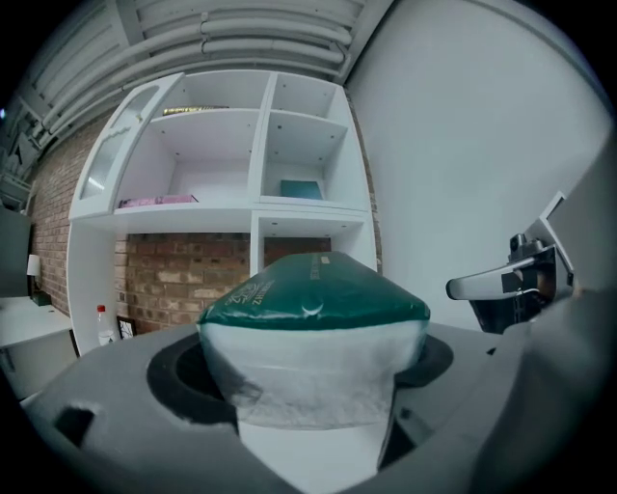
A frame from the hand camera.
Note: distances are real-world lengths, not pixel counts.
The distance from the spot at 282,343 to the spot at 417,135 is 33 in.
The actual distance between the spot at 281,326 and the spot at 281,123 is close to 21 in.
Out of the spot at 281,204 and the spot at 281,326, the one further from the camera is the spot at 281,204.
